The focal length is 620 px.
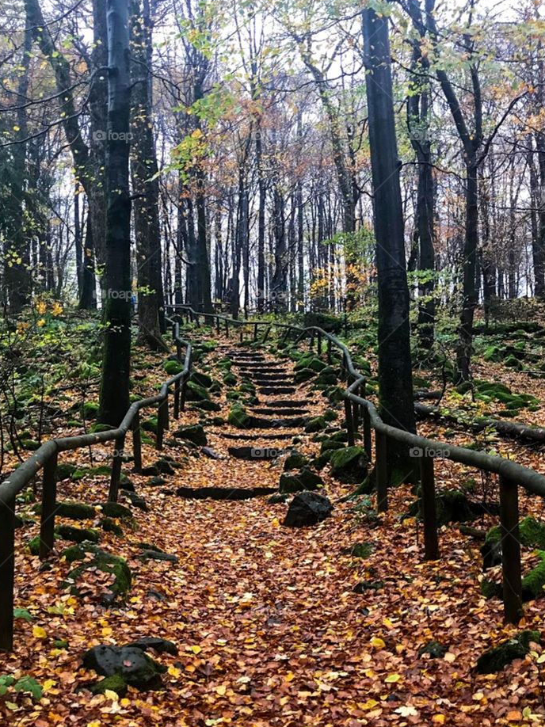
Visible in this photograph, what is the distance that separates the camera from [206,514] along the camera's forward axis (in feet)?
26.5

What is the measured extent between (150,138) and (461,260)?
925 centimetres

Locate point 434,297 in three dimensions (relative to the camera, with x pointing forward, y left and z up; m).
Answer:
(16.69, -4.26, 1.72)

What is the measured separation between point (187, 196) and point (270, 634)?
20144 millimetres

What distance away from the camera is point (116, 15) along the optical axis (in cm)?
965

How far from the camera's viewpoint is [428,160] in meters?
15.8

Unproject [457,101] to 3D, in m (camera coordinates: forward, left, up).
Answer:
(14.04, -4.00, 5.65)

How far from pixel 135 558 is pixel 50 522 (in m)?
0.98

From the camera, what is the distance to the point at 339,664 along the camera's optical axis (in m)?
4.14

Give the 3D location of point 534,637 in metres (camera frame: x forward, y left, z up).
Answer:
(3.70, -1.58, -1.66)

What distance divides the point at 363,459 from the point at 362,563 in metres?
3.09

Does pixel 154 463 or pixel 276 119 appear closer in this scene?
pixel 154 463

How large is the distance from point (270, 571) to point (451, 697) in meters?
2.82

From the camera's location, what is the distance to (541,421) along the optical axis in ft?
35.7

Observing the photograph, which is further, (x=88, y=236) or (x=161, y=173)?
(x=88, y=236)

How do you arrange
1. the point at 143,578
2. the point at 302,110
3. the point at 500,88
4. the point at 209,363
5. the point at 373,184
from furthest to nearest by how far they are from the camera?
the point at 302,110, the point at 209,363, the point at 500,88, the point at 373,184, the point at 143,578

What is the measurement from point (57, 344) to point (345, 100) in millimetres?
10345

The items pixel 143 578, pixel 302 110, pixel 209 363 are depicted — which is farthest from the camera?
pixel 302 110

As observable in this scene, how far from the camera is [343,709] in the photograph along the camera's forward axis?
3.58 m

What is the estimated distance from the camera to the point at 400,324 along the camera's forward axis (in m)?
7.90

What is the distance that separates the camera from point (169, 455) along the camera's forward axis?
10.4m

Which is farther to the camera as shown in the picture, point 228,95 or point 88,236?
point 88,236

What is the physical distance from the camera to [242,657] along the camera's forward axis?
4275 millimetres
